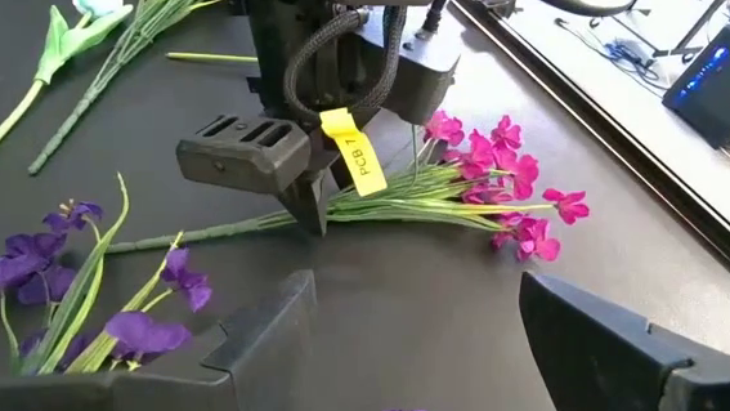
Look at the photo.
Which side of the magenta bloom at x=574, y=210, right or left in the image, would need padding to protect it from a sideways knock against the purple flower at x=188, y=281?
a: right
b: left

b

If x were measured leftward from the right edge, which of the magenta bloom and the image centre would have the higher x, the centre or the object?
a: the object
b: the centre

b

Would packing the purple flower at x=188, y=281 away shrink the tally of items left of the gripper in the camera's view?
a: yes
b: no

a

